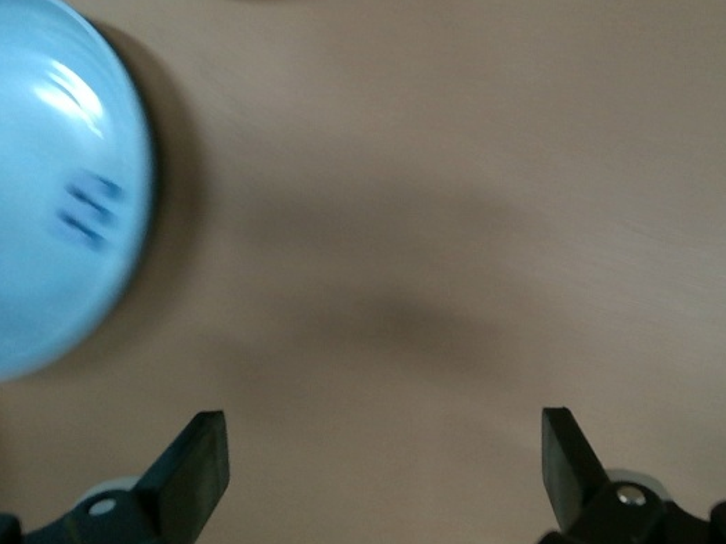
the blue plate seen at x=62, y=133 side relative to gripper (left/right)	left
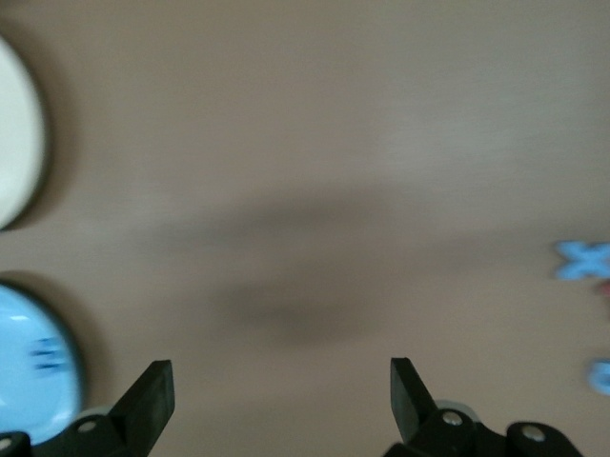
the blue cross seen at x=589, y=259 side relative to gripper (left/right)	right
